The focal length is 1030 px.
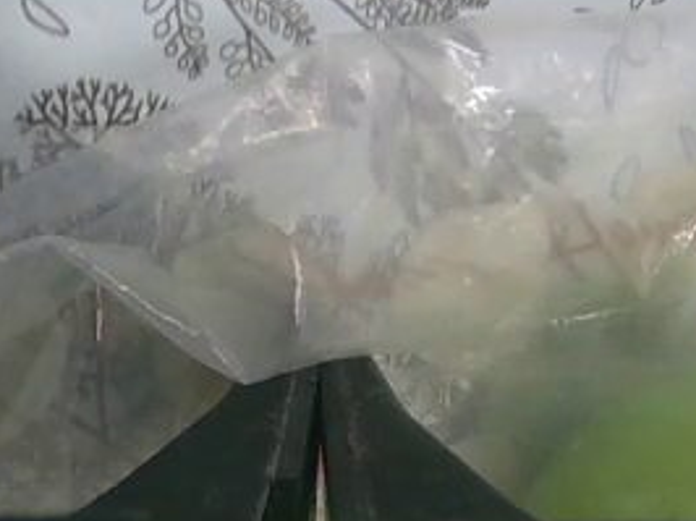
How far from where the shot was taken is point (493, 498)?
0.279ft

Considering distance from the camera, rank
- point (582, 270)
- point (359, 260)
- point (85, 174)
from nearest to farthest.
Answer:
1. point (85, 174)
2. point (359, 260)
3. point (582, 270)

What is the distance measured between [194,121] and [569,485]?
0.081 meters

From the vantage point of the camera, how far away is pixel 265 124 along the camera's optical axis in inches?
5.24

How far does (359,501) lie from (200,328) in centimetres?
5.6

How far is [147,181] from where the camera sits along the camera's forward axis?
0.129 metres

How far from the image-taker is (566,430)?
177 mm

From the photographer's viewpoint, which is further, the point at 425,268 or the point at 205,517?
the point at 425,268

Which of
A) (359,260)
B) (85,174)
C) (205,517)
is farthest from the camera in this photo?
(359,260)

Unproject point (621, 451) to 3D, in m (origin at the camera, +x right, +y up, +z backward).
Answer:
(0.041, -0.029, -0.157)

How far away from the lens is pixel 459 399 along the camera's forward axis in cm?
17.0

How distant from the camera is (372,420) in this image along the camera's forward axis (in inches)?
4.11

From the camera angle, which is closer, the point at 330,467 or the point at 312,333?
the point at 330,467

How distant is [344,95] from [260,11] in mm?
18

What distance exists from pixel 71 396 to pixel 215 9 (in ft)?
0.178

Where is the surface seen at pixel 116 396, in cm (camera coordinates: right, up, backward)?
(-3.1, -1.8, -13.9)

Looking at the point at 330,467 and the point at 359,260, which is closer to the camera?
the point at 330,467

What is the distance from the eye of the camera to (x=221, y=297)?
13.9 cm

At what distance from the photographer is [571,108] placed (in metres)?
0.156

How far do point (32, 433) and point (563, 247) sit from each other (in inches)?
3.43

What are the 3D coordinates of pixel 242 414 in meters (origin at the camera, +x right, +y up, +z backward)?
(-0.011, -0.016, -0.106)

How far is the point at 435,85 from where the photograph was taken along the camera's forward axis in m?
0.143
